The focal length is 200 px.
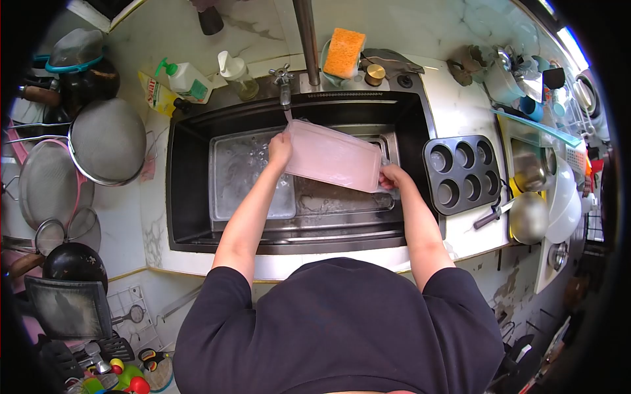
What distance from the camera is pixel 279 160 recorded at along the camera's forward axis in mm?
448

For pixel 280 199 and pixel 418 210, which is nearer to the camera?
pixel 418 210

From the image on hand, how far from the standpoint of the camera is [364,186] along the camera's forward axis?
1.918ft

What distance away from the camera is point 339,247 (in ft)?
1.453

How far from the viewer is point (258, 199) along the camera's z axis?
1.301 ft

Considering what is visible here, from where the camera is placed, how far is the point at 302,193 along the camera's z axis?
2.175 ft

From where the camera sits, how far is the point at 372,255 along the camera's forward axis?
1.381ft

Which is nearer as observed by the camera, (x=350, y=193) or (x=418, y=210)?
(x=418, y=210)

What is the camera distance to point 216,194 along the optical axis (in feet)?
2.246

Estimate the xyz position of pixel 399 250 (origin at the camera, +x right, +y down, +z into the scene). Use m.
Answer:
(0.210, 0.117, 0.424)

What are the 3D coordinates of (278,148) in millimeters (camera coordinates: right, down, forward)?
(-72, -123, 461)

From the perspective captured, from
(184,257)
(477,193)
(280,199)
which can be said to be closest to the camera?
(477,193)

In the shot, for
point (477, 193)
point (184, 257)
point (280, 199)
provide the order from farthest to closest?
point (280, 199) > point (184, 257) > point (477, 193)

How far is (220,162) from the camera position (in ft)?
2.258

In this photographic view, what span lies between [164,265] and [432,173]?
2.567ft

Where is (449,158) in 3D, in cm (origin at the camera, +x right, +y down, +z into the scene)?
(35.4, -10.5, 41.0)

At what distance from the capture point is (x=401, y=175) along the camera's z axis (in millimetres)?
494

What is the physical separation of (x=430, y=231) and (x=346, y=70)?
0.379 meters

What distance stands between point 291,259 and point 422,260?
279 millimetres

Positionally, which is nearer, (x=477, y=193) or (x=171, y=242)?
(x=477, y=193)

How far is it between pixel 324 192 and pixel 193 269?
471 millimetres

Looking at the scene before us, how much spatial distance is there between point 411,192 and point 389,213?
19.8 cm

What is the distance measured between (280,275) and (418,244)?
1.002 ft
